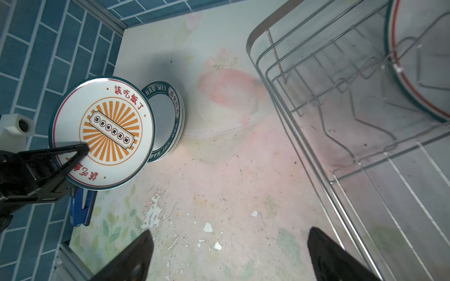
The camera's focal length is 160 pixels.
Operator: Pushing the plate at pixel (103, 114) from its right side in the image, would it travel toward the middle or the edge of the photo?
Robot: the edge
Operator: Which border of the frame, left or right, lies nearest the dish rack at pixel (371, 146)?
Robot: right
